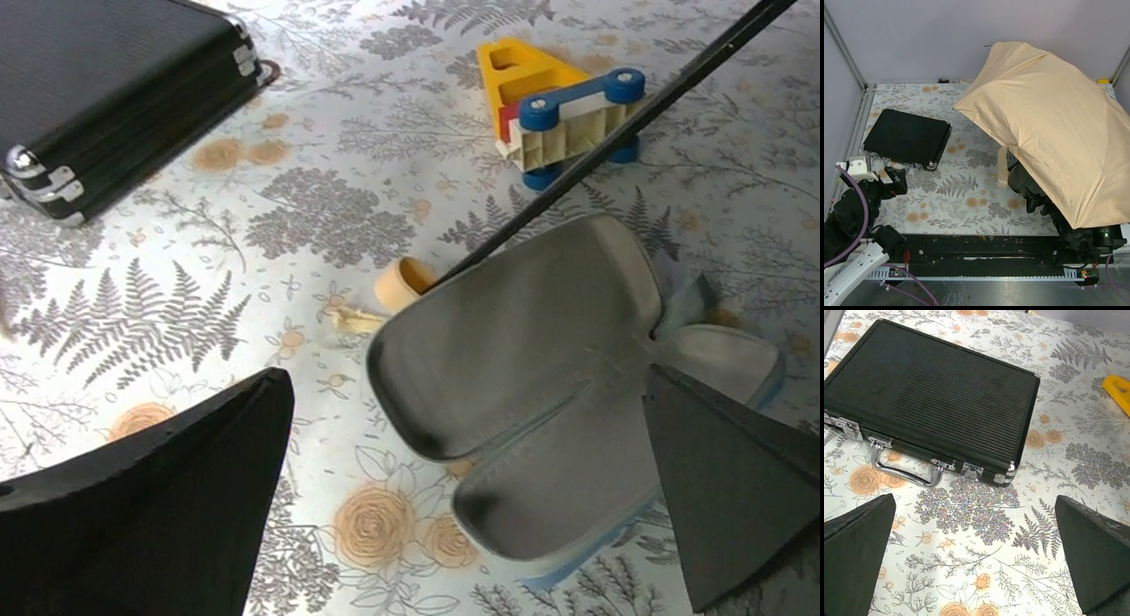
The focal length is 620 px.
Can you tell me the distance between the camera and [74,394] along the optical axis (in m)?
0.387

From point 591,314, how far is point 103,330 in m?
0.305

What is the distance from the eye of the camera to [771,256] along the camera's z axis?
37.2 centimetres

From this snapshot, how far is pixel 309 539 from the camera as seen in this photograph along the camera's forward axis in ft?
1.028

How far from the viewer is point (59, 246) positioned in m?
0.465

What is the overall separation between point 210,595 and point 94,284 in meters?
0.381

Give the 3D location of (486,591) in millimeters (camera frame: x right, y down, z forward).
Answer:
(36, 132, 286)

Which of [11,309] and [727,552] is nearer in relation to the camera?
[727,552]

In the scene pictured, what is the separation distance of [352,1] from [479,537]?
53.8cm

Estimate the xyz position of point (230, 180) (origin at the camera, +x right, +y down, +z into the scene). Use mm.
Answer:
(-134, -96, 483)

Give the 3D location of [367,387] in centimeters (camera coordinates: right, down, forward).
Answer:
(-2.4, 4.5, 35.9)

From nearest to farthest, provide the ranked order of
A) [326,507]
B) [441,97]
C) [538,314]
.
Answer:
[326,507], [538,314], [441,97]

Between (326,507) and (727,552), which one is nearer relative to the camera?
(727,552)

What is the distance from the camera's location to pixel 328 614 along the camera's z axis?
0.292 metres

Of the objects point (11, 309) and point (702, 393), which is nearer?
point (702, 393)

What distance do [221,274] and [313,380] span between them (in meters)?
0.112

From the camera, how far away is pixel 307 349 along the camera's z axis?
0.382m

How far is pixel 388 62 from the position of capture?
0.552 m

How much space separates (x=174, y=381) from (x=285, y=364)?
6.6 centimetres

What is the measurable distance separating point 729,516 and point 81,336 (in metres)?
0.409

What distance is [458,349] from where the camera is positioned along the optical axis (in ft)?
1.106

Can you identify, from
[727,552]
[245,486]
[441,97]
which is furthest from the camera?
[441,97]

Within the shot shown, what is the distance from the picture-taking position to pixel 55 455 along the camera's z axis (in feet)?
1.194
